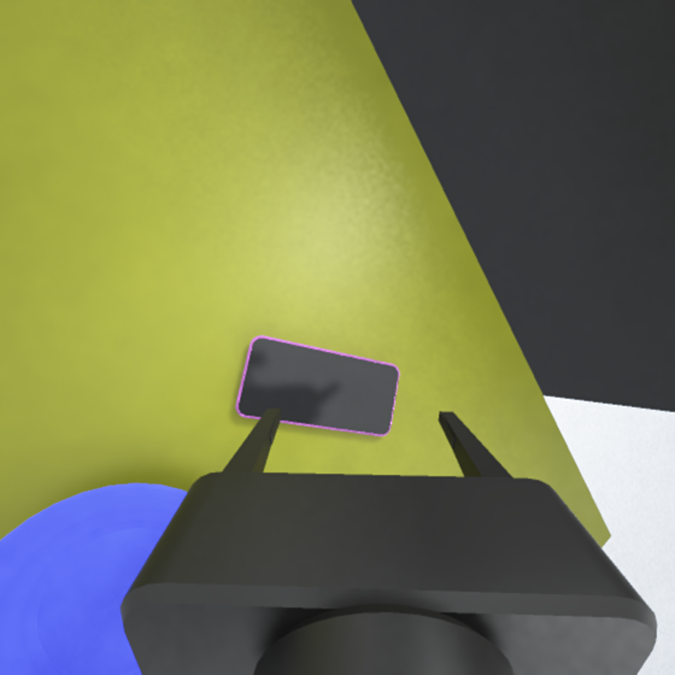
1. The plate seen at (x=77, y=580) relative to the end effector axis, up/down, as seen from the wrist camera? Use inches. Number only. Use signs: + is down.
+5.0
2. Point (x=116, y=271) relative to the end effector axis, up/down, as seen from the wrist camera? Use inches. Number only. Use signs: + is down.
-2.9
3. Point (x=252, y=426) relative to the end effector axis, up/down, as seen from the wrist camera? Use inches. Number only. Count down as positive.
+2.1
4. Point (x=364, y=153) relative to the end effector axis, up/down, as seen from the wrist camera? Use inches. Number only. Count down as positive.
-7.0
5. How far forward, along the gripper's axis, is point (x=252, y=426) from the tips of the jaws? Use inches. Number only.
2.3
